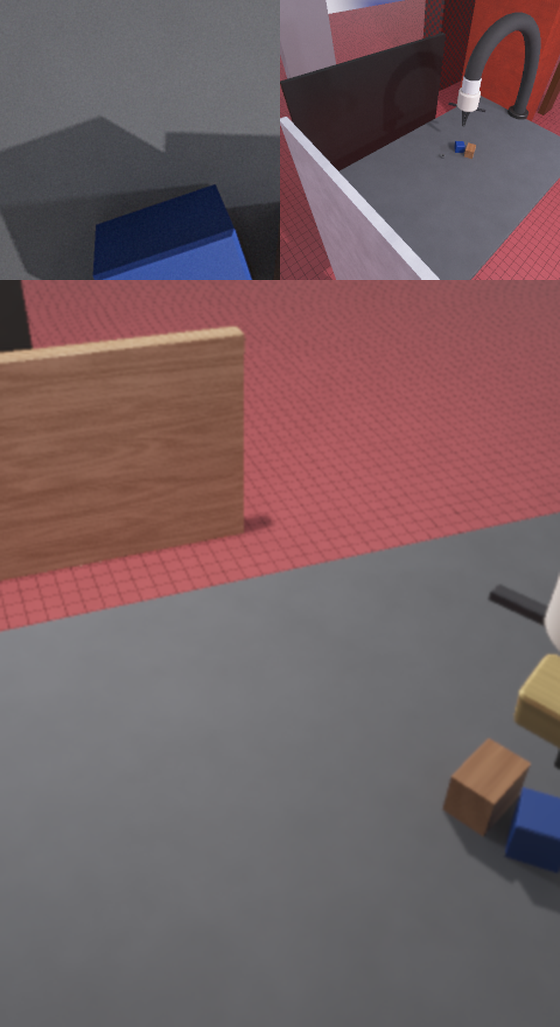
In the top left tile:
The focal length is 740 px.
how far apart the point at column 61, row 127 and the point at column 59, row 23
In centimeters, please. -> About 2.6 cm, straight-line.
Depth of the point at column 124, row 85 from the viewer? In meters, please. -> It's about 0.181 m away.
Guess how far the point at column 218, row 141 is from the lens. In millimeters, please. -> 186 mm from the camera.
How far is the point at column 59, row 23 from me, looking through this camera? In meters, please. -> Depth: 0.177 m.
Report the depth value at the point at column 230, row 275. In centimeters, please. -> 16.0 cm or so.
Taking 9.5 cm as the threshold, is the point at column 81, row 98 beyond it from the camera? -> yes
